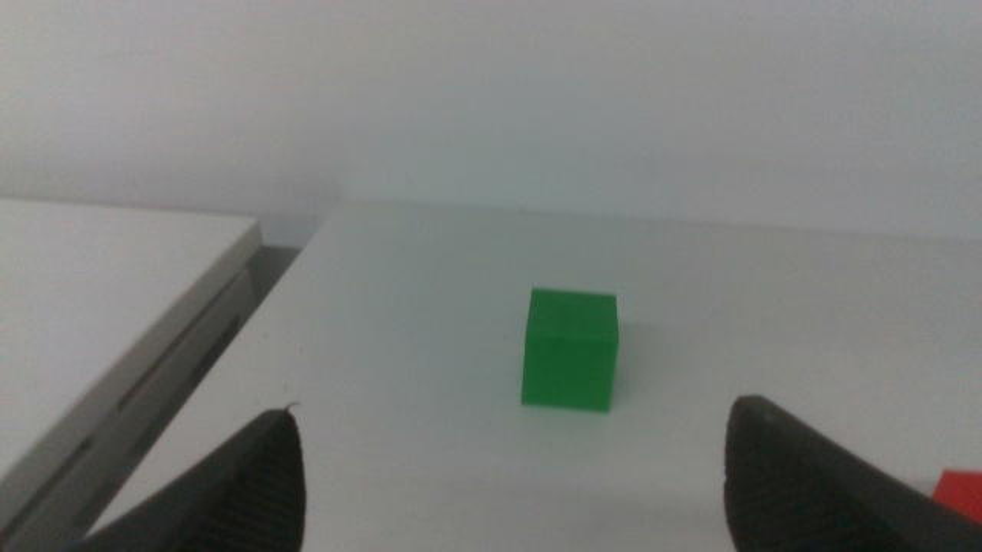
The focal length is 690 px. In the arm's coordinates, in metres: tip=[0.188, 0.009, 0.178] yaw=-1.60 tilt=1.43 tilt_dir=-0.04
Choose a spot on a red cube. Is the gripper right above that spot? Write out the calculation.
Red cube: pixel (961, 491)
Spot straight below the gripper: below the picture
Error right in the picture: about 0.187 m
Error up in the picture: about 0.102 m
Picture right, in the arm's axes = (cos(yaw), sin(yaw)) = (cos(-1.60), sin(-1.60)) = (-0.029, -1.000)
Picture up, in the arm's axes = (-sin(yaw), cos(yaw)) = (1.000, -0.029)
Move = error right * picture right + error up * picture up = 0.187 * (-0.029, -1.000) + 0.102 * (1.000, -0.029) = (0.097, -0.190) m
Target = tip + move = (0.188, 0.009) + (0.097, -0.190) = (0.285, -0.181) m
Distance to move = sqrt(0.097^2 + (-0.190)^2) = 0.213 m
Lined up (within 0.02 m)? 0.213 >= 0.02, so no
